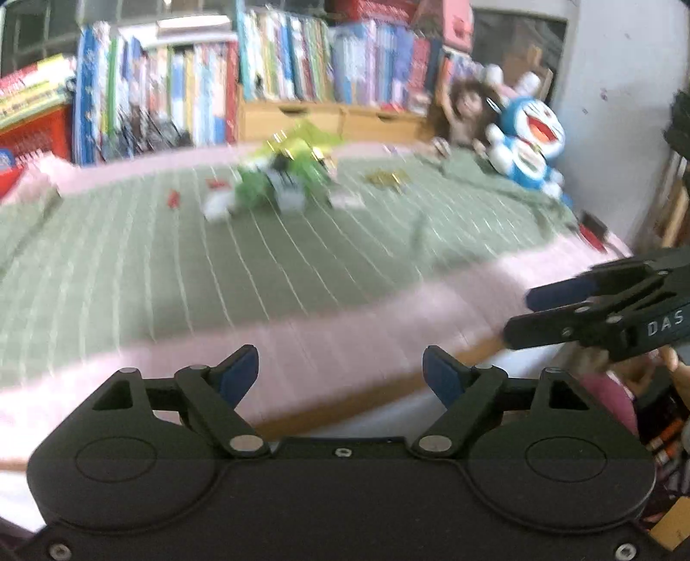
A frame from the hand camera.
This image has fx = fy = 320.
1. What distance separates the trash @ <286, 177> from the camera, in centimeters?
Roughly 35.5cm from the viewpoint.
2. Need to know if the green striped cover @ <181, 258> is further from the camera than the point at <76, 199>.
no
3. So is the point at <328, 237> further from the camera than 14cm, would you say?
yes
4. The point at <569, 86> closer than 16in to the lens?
no
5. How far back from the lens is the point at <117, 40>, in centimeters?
Maybe 38.6cm.
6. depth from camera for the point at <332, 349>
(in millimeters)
I'd estimate 232mm.
